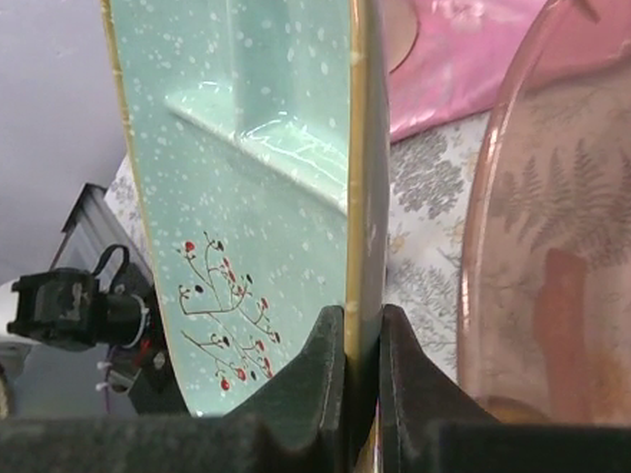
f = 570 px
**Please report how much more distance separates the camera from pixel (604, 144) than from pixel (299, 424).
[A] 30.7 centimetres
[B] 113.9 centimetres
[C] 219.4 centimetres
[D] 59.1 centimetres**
A

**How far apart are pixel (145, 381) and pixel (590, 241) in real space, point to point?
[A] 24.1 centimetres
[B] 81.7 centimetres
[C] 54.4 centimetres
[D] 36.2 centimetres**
C

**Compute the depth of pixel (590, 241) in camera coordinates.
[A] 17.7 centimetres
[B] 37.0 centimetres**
B

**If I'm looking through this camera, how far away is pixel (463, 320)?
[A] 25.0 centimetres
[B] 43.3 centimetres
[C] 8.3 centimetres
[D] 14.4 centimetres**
A

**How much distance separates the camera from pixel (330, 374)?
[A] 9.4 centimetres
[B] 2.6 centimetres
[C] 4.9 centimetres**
A

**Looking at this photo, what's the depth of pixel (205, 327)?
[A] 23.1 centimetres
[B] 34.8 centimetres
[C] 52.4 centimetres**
A

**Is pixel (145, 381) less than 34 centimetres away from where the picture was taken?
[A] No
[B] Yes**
A

